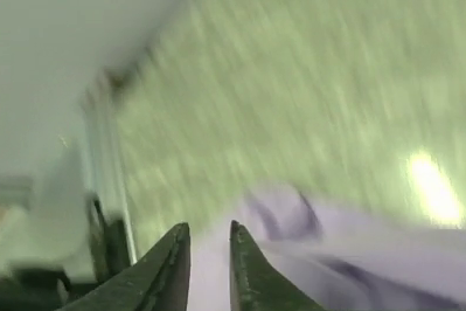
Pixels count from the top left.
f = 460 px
[request] Is the lavender cloth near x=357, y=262 positioned to the left or right of the gripper in this frame?
[reply] right
[request] Quick check: fingertips to the lavender cloth, along the approach axis, how far?
[reply] roughly 6.2 cm
